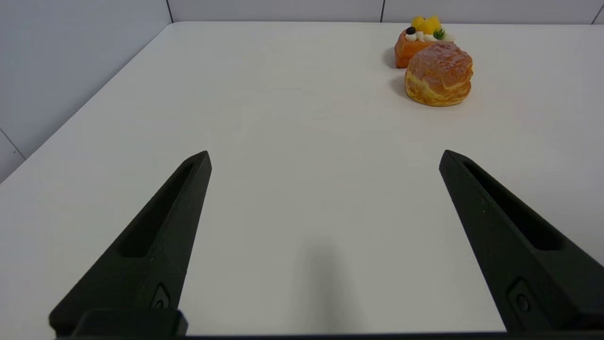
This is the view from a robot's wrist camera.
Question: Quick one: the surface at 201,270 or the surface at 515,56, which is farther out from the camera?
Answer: surface at 515,56

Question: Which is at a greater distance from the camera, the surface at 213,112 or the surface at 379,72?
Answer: surface at 379,72

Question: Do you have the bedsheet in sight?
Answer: no

